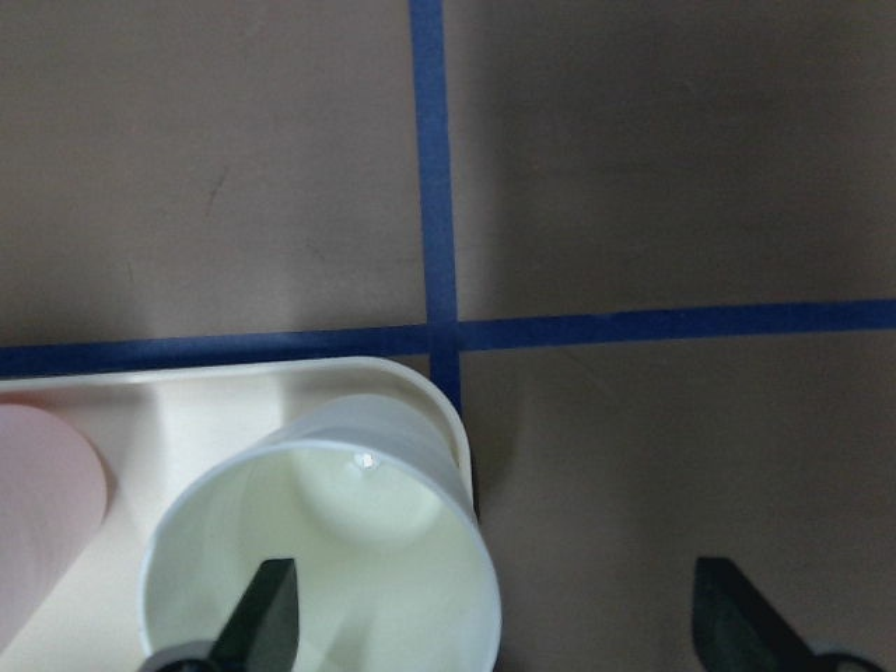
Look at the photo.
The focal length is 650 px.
the depth at the cup seen at (353,490)?
approx. 22.0 cm
sideways move needed to align with the cup seen at (353,490)?
left 4.6 cm
